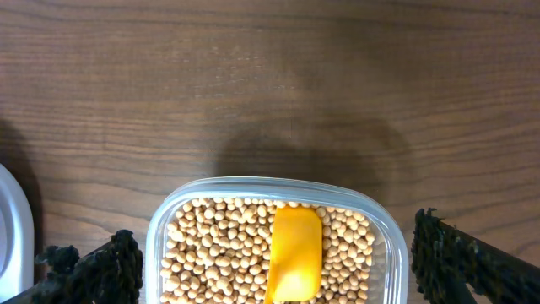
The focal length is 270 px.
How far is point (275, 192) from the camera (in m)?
0.165
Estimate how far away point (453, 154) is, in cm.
21.6
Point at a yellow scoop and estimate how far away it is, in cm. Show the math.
Position in the image: (293, 285)
Edges: (270, 254), (321, 260)
Size in pixels = √((321 - 270)² + (260 - 254)²) = 51 px
Real size ≈ 3.2 cm
Depth = focal length × real size / size in pixels = 270 × 3.2 / 51 = 16.9 cm
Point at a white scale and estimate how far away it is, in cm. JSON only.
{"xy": [15, 214], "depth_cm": 23.9}
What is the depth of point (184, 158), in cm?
24.1
